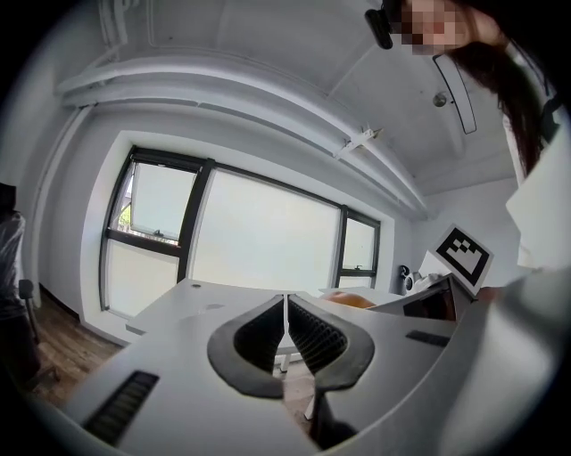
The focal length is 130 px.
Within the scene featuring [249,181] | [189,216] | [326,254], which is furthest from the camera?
[326,254]

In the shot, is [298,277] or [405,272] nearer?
[298,277]

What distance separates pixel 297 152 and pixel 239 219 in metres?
0.857

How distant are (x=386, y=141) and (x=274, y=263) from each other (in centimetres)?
285.1

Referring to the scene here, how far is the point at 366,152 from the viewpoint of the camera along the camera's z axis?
1.110 m

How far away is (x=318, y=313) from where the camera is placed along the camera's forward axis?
73mm

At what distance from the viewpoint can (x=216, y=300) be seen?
0.579m

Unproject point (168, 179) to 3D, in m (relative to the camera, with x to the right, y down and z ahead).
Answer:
(-1.174, -0.485, 1.060)

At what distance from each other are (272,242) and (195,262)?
30.25 inches

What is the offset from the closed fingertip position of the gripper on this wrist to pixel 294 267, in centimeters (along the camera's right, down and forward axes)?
(9.9, 39.3, 134.9)

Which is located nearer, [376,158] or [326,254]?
[376,158]

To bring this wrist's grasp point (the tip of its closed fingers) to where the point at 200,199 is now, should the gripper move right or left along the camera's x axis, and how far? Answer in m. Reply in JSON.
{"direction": "left", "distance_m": 0.758}

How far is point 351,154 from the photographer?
1065mm

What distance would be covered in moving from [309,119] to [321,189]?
72.2 cm

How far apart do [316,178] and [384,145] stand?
6.424 ft

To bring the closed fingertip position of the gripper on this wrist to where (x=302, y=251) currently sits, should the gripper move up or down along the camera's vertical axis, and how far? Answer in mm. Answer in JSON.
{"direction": "down", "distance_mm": 221}

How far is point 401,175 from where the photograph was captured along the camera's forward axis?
112.7cm

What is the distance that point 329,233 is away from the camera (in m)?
1.680

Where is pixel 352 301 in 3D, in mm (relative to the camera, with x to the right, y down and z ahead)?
(73, 80, 126)

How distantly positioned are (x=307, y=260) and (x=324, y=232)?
412mm

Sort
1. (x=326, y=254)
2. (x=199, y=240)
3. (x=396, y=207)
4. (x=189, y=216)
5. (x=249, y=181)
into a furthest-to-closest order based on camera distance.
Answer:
(x=396, y=207), (x=326, y=254), (x=249, y=181), (x=199, y=240), (x=189, y=216)

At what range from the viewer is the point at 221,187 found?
4.038 ft

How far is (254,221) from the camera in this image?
4.367 ft

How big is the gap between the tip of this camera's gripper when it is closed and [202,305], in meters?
0.601

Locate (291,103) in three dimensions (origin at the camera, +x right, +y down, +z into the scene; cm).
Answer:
(4.5, -91.5, 78.4)

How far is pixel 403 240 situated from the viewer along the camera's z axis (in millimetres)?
1907

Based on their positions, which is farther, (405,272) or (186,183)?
(405,272)
